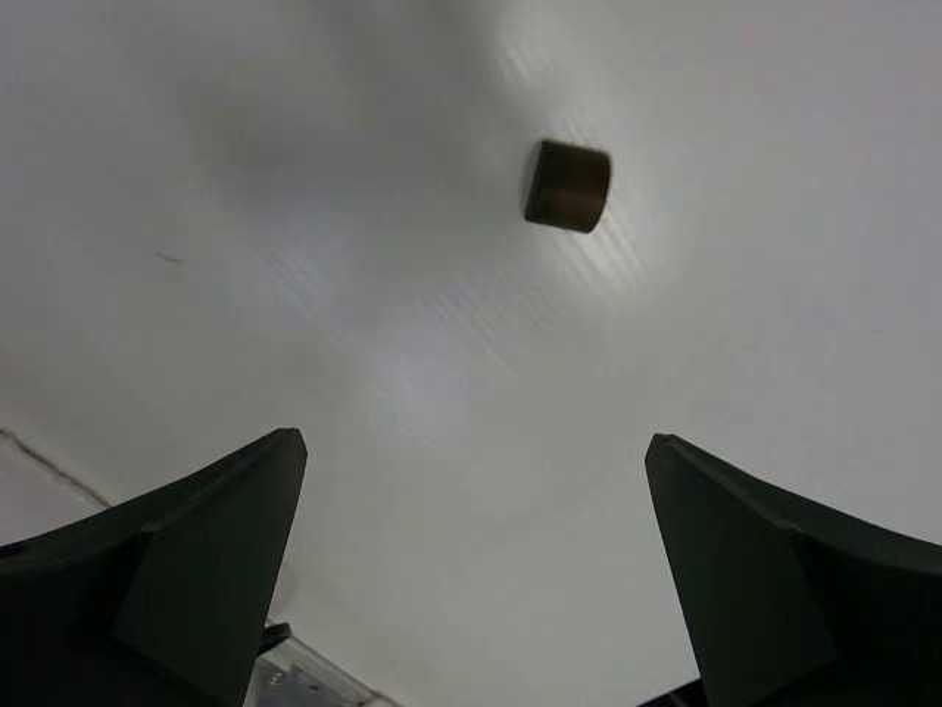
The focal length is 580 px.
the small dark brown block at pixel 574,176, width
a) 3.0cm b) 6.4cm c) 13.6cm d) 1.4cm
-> a
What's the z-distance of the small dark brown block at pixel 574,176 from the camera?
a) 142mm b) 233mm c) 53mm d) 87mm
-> b
